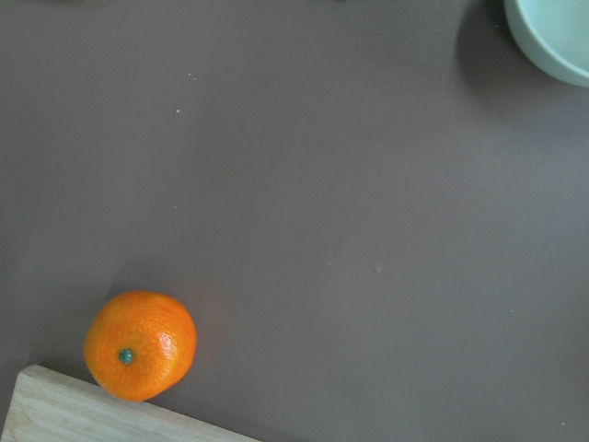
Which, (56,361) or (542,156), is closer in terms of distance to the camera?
(542,156)

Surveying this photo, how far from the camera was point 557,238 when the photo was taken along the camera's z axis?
308 mm

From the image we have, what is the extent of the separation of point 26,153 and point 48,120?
31 mm

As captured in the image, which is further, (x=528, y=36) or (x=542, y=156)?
(x=542, y=156)

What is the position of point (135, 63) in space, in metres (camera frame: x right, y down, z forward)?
(-0.122, -0.119, 0.325)

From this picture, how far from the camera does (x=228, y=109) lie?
0.32 meters

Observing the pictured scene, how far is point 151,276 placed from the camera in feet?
1.07

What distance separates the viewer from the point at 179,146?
324 mm

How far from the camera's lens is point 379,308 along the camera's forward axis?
0.32 meters

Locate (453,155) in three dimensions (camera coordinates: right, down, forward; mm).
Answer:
(115, -47, 312)

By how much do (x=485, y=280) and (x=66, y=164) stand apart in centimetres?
32.9

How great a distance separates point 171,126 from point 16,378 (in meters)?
0.23

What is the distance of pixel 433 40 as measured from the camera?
1.021ft

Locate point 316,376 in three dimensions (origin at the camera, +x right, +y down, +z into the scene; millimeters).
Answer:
(15, 118, 320)

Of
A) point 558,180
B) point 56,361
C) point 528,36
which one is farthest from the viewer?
point 56,361

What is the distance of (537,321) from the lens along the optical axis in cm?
31.0

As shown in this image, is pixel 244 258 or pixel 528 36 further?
pixel 244 258

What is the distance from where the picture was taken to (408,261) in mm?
315

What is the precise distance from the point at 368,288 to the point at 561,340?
0.475 feet

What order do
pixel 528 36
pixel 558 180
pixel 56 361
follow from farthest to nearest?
pixel 56 361
pixel 558 180
pixel 528 36

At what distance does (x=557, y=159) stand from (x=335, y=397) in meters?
0.24

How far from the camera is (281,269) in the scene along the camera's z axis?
1.052ft

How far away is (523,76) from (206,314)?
292 mm
